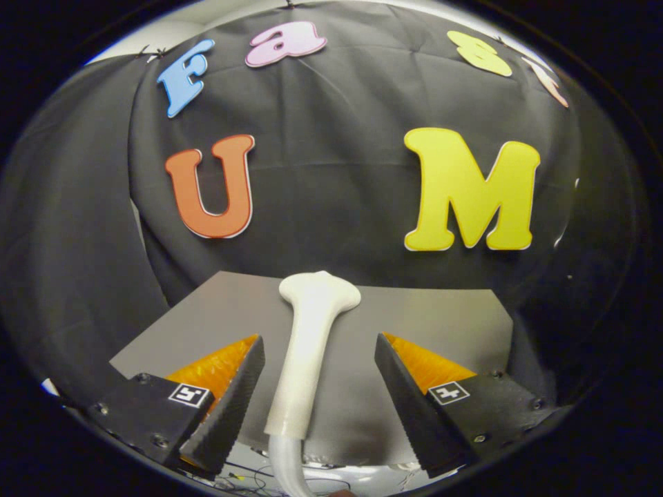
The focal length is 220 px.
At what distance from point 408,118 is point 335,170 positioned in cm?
20.9

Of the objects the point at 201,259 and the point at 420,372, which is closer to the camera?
the point at 420,372

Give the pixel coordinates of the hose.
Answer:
[288,469]

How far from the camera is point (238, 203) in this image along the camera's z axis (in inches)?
19.45

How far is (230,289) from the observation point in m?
0.292

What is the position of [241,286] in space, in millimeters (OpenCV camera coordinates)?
(-130, 63, 299)

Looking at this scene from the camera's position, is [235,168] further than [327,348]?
Yes

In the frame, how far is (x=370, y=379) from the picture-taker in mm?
161

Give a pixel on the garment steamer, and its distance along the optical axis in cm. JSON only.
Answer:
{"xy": [310, 345], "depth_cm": 17.0}

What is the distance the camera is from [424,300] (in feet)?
0.885

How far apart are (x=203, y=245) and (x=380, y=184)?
0.506 m

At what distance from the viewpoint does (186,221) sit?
531mm

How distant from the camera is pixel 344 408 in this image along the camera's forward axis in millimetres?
130

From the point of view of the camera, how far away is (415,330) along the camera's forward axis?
0.714ft

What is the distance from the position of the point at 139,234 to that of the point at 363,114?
0.752 m

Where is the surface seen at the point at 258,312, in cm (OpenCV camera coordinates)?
(-8.8, 8.9, 24.9)

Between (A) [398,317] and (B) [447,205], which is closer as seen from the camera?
(A) [398,317]

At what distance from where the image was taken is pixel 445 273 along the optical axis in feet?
1.536

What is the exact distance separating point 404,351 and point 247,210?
48.6 cm
